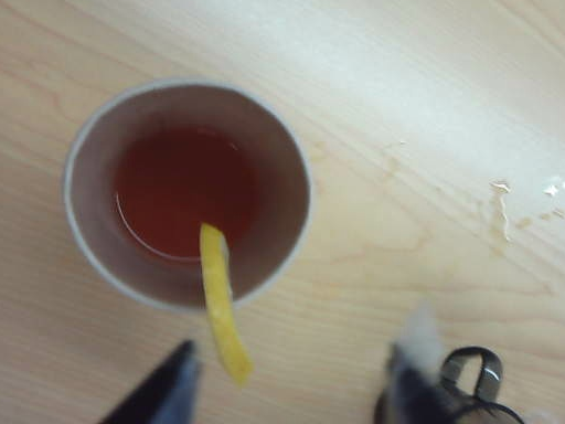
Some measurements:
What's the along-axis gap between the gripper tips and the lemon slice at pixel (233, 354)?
3.2 centimeters
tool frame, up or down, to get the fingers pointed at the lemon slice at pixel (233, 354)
down
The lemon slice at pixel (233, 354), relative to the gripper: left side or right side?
left
